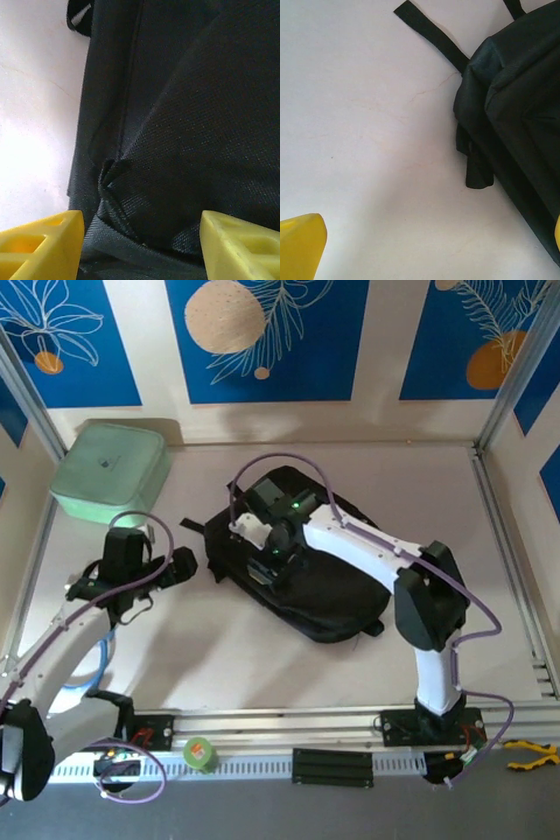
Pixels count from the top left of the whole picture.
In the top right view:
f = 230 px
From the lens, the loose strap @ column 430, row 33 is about 251 mm away.
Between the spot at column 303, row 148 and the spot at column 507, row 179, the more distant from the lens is the spot at column 507, row 179.
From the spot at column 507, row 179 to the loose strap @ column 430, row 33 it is 176 mm.
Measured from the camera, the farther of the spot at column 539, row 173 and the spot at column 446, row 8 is the spot at column 446, row 8.
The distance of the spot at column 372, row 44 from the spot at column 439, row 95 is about 82 mm.
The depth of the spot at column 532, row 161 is 198 mm.
